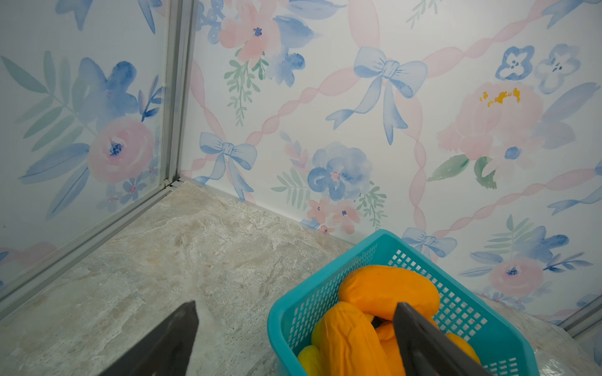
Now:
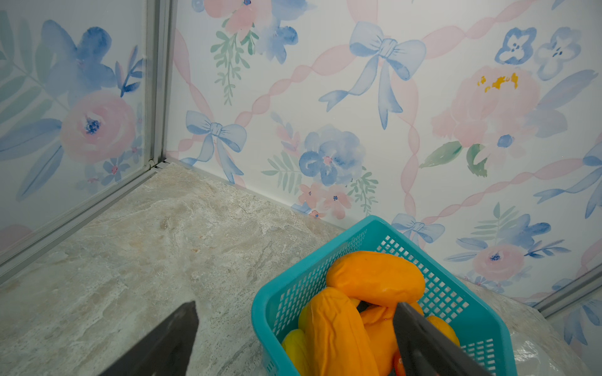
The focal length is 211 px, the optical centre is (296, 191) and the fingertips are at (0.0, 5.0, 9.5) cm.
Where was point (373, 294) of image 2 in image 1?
[387, 309]
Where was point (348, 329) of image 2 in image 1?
[364, 344]
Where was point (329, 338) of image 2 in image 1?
[345, 353]
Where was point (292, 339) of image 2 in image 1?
[306, 356]
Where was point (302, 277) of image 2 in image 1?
[315, 292]
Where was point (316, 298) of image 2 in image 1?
[329, 313]
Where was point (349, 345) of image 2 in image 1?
[366, 360]
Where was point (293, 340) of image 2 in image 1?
[307, 356]
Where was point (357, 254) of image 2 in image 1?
[369, 268]
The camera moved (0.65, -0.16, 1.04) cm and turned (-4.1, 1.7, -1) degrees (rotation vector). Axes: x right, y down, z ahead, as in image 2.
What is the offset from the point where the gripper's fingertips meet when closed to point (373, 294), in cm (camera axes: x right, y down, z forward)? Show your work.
In image 1: (387, 309)
Lens distortion: small
Without the rotation = (387, 309) rotated by (4.1, -1.7, 1) degrees = (375, 290)
Disparity in y = 290 - 294 = -4 px, too small to triangulate
Depth by eye ~ 29.6 cm
Right of the camera ~ 10.8 cm
Down from the camera ~ 13.6 cm
Offset = (right, down, depth) - fingertips = (10.8, 13.6, 29.6) - (0.0, 5.0, 9.5) = (10.8, 8.6, 20.1) cm
Between the fingers? no
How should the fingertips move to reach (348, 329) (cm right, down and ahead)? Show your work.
In image 1: (364, 344)
Lens distortion: small
Without the rotation = (364, 344) rotated by (4.1, -1.7, 1) degrees = (352, 322)
Disparity in y = 322 - 329 = -7 px, too small to triangulate
Depth by eye ~ 22.0 cm
Right of the camera ~ 5.5 cm
Down from the camera ~ 13.5 cm
Offset = (right, down, depth) - fingertips = (5.5, 13.5, 22.0) - (0.0, 5.0, 9.5) = (5.5, 8.5, 12.5) cm
Between the fingers? no
